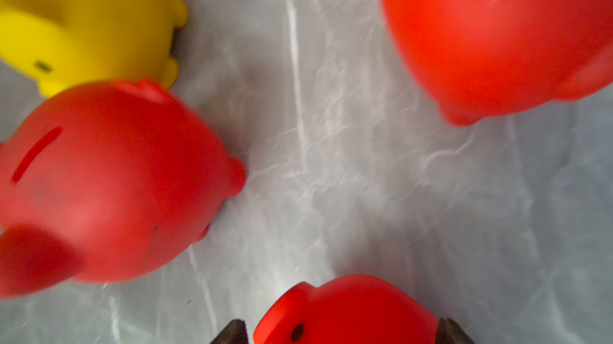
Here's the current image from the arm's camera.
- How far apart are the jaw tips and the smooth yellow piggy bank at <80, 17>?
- About 22.3 centimetres.
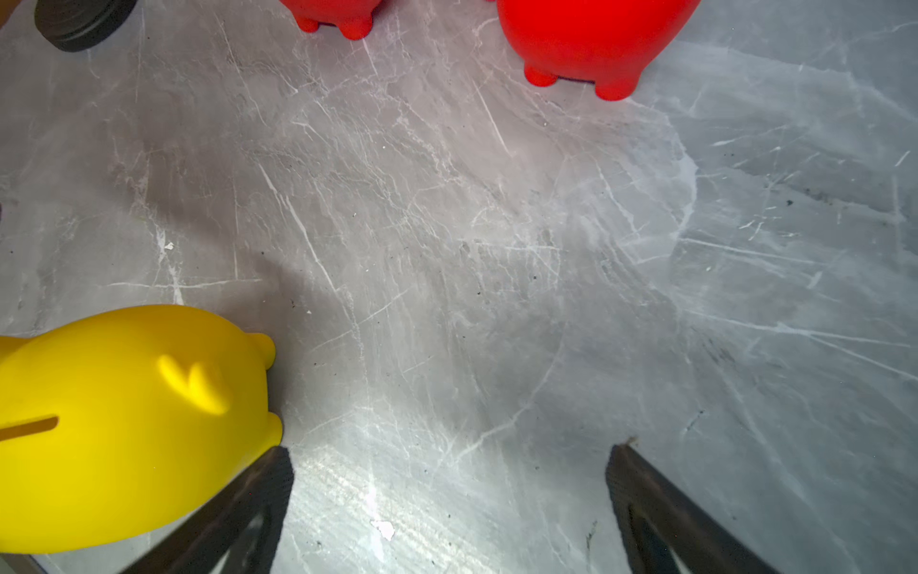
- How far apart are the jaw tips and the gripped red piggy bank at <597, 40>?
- About 20.0 centimetres.
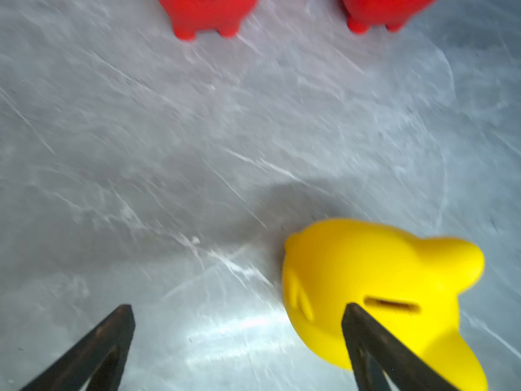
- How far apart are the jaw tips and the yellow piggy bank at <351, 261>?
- About 8.1 centimetres.
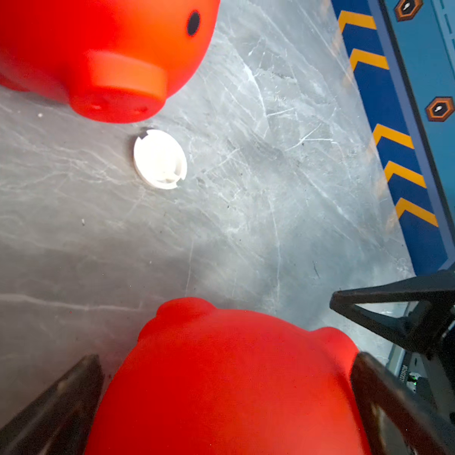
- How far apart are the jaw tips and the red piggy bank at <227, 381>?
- About 2.3 centimetres.
